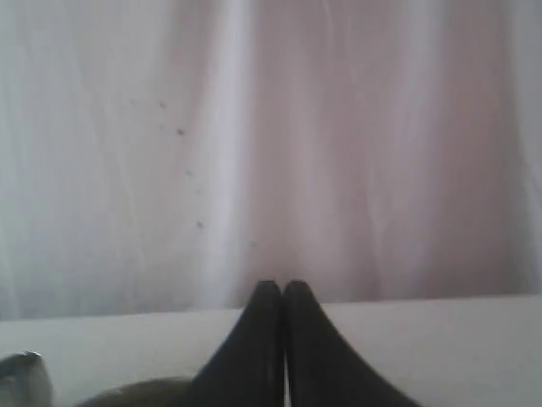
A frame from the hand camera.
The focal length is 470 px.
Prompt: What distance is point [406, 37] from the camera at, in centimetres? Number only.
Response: 71.3

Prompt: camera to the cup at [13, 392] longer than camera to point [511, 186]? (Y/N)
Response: N

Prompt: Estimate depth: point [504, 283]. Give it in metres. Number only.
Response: 0.768

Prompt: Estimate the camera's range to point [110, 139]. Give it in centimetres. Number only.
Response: 85.7

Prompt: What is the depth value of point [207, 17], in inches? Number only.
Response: 30.4

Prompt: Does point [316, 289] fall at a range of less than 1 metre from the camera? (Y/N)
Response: Y

